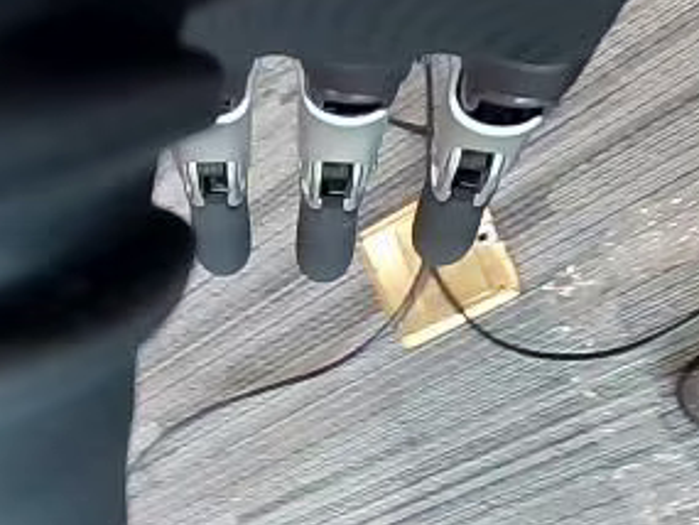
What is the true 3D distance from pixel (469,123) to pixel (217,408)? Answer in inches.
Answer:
About 24.3 inches, straight-line.
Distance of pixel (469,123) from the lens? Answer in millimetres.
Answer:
Roughly 138 millimetres from the viewpoint.
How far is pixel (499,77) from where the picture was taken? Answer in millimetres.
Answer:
Its depth is about 121 millimetres.
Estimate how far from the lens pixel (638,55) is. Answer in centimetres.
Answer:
Roughly 58.7 centimetres.
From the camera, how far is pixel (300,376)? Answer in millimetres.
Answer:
Roughly 675 millimetres.
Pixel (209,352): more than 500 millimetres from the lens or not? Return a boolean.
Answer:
True
